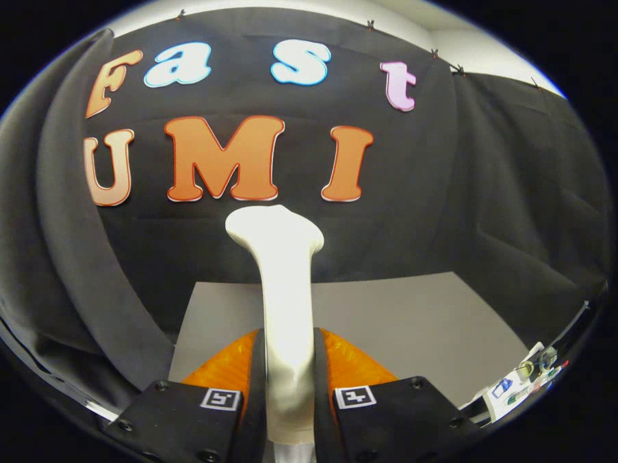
[INFO] depth of pixel [441, 254]: 106.4 cm.
[INFO] Euclidean pixel [410, 115]–the black cloth wall located at [462, 193]: 50.0 cm.
[INFO] pixel [389, 109] z-depth: 71.4 cm.
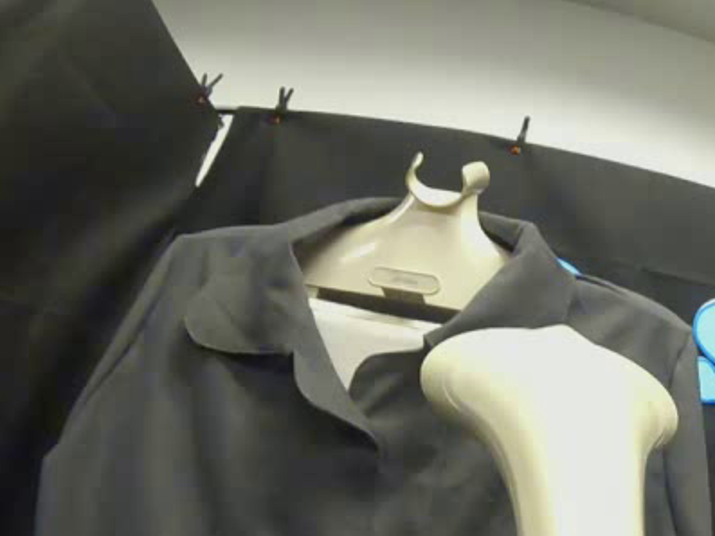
[INFO] depth of the shirt located at [271, 531]: 32.7 cm.
[INFO] Euclidean pixel [597, 326]–the shirt located at [271, 531]: 26.8 cm.
[INFO] pixel [665, 40] z-depth: 222.0 cm.
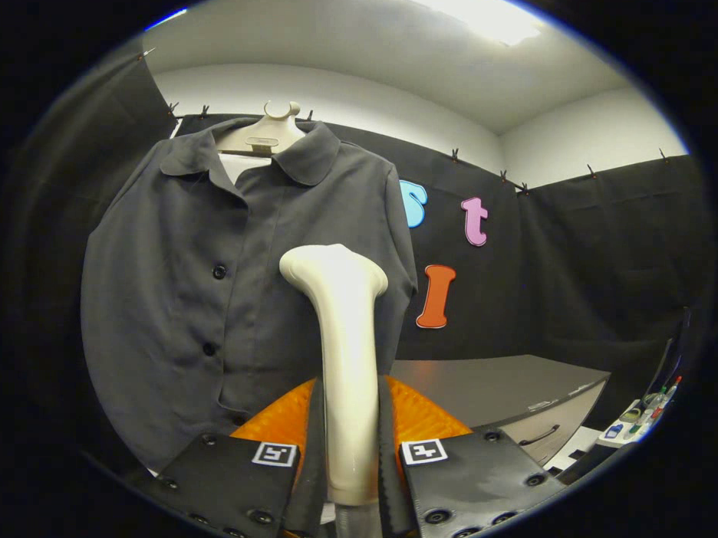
[INFO] depth of the shirt located at [216, 296]: 24.6 cm.
[INFO] Euclidean the garment steamer located at [346, 359]–pixel [370, 152]: 37.5 cm.
[INFO] the garment steamer located at [346, 359] z-depth: 12.4 cm.
